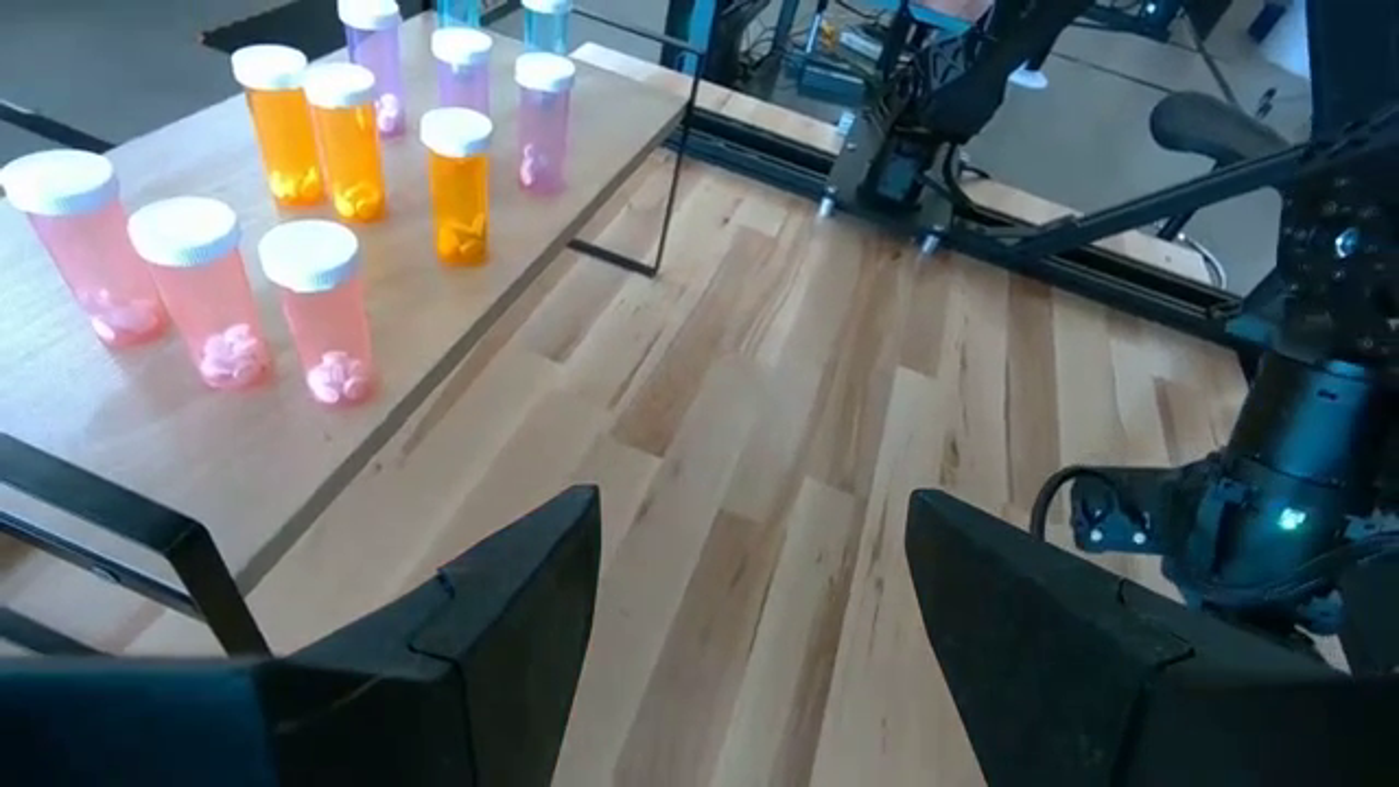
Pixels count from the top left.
Operator: I need the width of the pale pink bottle at (182, 228). Use cm. Answer in a sentence.
Robot: To fit around the pale pink bottle at (182, 228), the fingers should spread 2.5 cm.
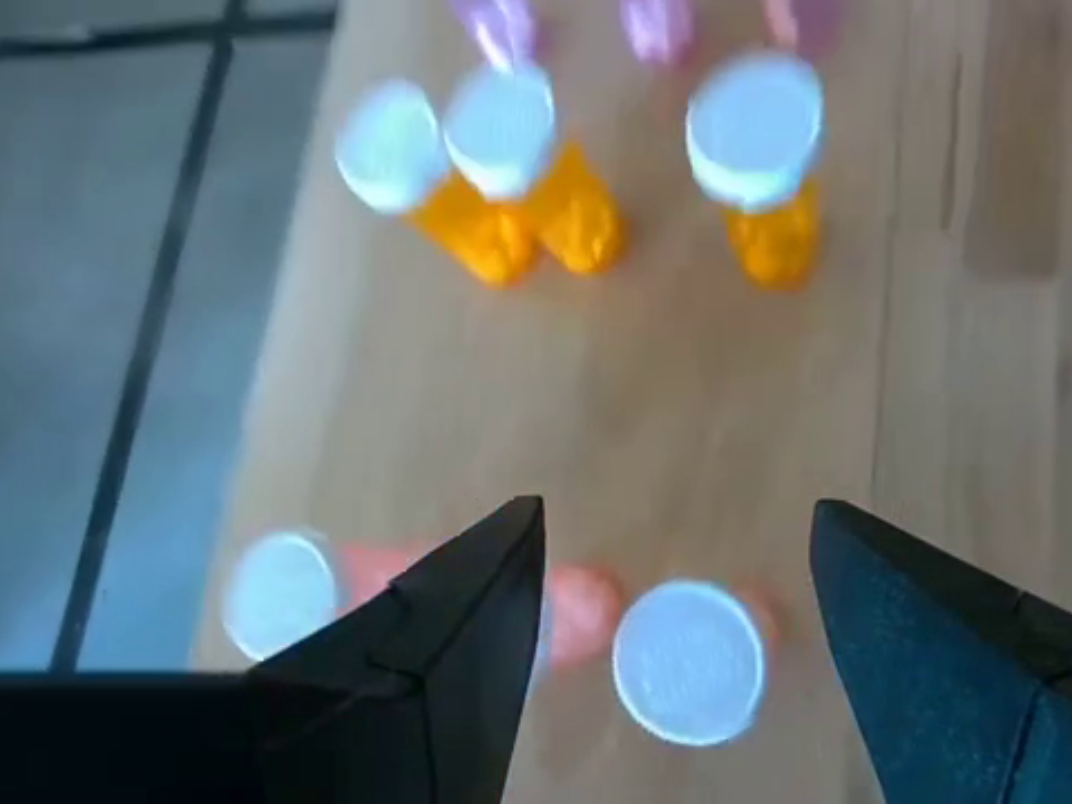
Operator: I need the width of the white cap at (758, 103). Use cm. Answer in a sentence.
Robot: To fit around the white cap at (758, 103), the fingers should spread 2.6 cm.
